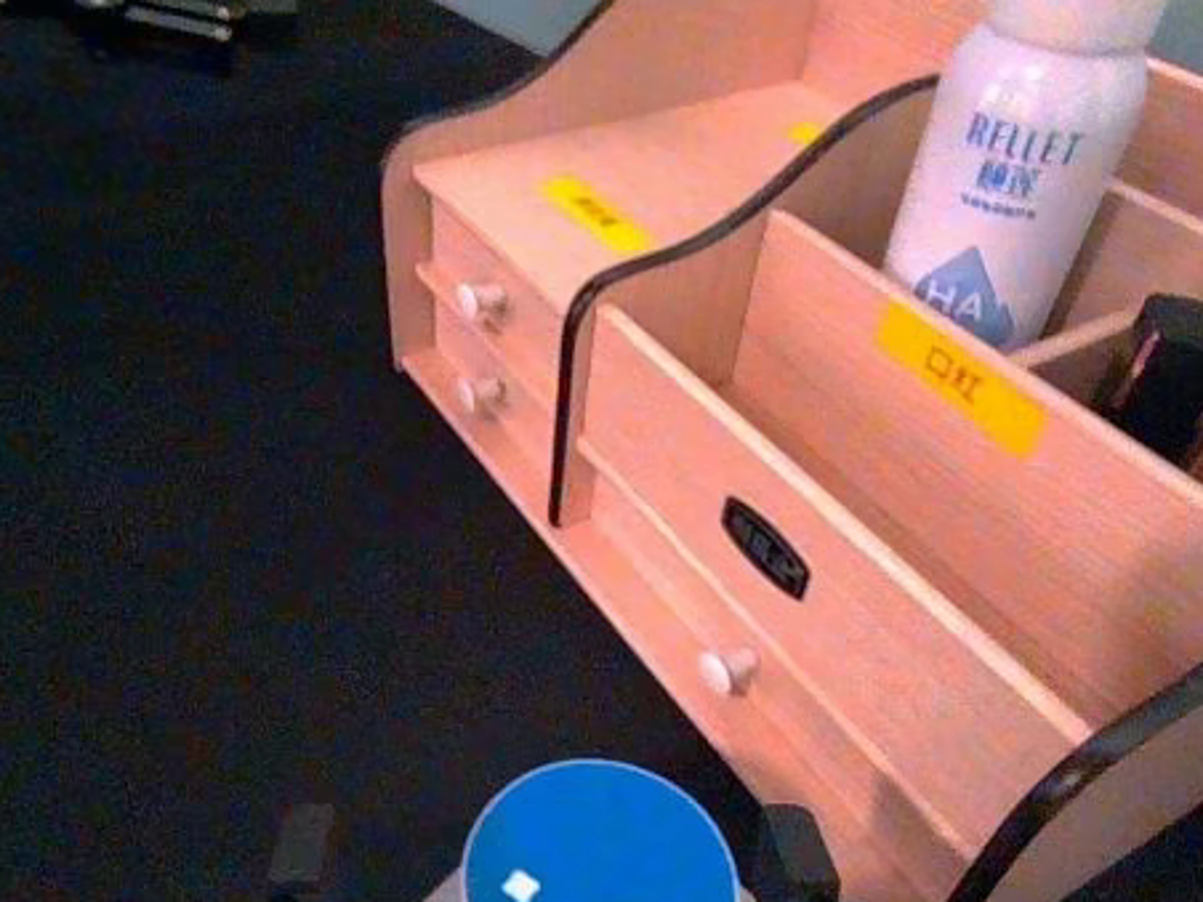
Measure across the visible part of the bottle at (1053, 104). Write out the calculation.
Physical size ≈ 4.3 cm
Edge pixels: (953, 59), (1130, 138)
Size in the image = sqrt((1130 - 953)^2 + (138 - 59)^2) = 194 px
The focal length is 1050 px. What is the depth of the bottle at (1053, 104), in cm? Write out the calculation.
Distance from the camera = focal length * physical size / size in the image = 1050 * 4.3 / 194 = 23.3 cm
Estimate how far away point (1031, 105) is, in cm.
22.8
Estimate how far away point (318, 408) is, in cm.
39.2
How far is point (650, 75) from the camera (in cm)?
38.0
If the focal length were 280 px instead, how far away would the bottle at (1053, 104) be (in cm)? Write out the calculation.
Distance from the camera = focal length * physical size / size in the image = 280 * 4.3 / 194 = 6.2 cm
